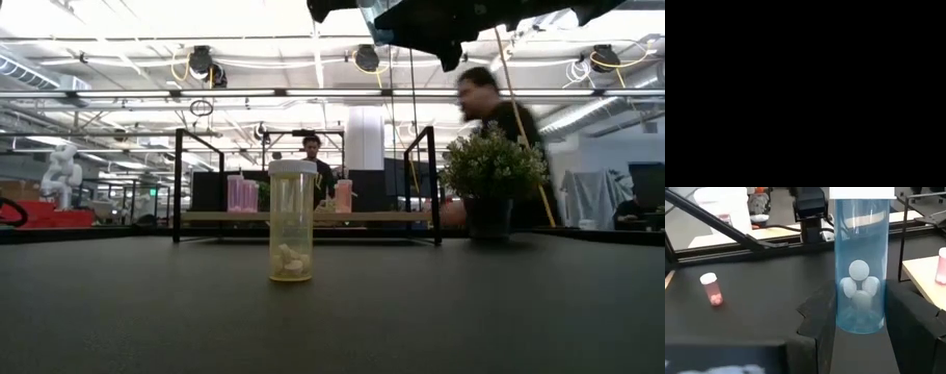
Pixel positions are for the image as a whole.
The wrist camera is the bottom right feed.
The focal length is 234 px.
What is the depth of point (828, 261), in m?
0.57
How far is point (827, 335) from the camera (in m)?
0.07
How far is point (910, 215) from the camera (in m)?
0.78
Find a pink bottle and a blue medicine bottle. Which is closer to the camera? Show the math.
Pink bottle: pixel (710, 289), depth ≈ 43.6 cm
Blue medicine bottle: pixel (860, 247), depth ≈ 9.6 cm
Comparison: 9.6 < 43.6
Answer: blue medicine bottle
